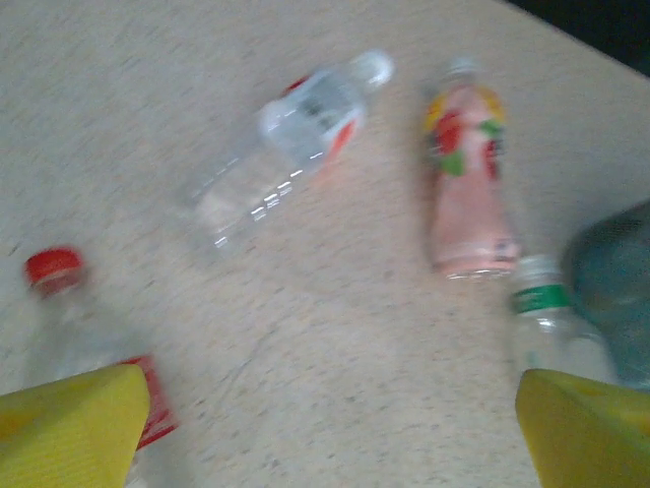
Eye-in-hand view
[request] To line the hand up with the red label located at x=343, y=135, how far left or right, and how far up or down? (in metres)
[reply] 0.009 m to the right, 0.009 m up.
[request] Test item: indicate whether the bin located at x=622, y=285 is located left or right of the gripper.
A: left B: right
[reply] B
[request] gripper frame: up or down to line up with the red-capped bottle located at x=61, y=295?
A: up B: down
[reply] B
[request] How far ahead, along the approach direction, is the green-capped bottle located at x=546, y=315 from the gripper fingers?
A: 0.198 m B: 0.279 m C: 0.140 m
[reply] A
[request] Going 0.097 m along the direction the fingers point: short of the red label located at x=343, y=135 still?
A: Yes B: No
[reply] A
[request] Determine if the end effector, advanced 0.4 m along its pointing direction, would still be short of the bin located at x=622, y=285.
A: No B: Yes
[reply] A
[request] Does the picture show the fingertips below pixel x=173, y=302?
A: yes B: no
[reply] A
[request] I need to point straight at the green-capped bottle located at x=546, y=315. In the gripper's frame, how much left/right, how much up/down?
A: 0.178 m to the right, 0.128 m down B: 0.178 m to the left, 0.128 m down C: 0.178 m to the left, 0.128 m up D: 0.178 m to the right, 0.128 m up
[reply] A
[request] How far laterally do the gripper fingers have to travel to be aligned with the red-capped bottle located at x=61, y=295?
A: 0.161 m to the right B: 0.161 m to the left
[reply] B
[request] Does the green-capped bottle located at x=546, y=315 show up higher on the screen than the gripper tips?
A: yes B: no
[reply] A
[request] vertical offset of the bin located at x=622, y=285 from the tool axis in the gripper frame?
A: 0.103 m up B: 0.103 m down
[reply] B
